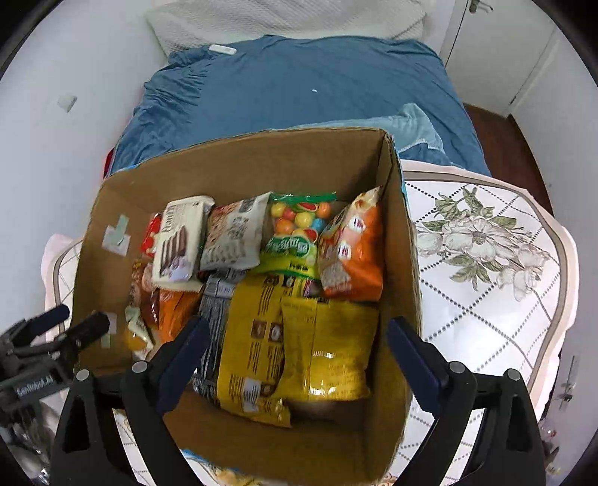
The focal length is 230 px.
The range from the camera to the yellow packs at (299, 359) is 182 millimetres.
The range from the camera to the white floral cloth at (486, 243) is 197 millimetres.
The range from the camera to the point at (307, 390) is 170 millimetres.
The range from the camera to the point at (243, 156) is 199 millimetres.
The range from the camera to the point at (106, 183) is 214 millimetres.
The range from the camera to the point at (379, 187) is 180 millimetres.
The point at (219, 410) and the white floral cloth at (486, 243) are 340 millimetres apart.
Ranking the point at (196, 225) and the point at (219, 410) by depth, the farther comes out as the point at (196, 225).
